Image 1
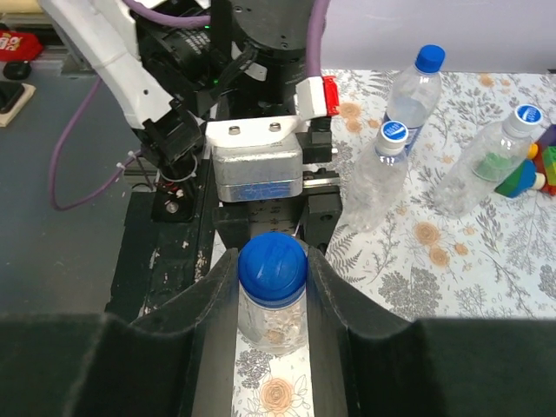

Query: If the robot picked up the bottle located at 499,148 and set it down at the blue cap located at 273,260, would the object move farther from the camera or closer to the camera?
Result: Closer
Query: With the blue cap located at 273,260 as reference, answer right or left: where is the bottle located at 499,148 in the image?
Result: Right
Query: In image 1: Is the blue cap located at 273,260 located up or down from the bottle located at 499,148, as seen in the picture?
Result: Down
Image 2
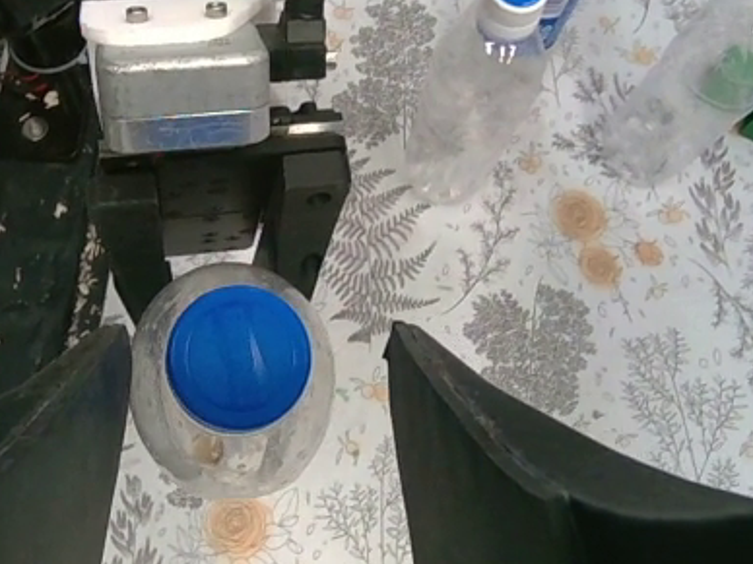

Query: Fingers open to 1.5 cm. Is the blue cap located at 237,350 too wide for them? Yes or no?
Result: Yes
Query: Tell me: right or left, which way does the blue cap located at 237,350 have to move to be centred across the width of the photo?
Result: Right
